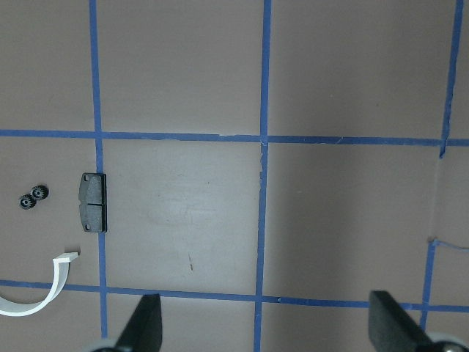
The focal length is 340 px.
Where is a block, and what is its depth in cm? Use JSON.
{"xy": [92, 203], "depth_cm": 49.7}
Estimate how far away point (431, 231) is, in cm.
48.9
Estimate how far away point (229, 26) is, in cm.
44.5
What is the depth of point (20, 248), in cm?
53.0
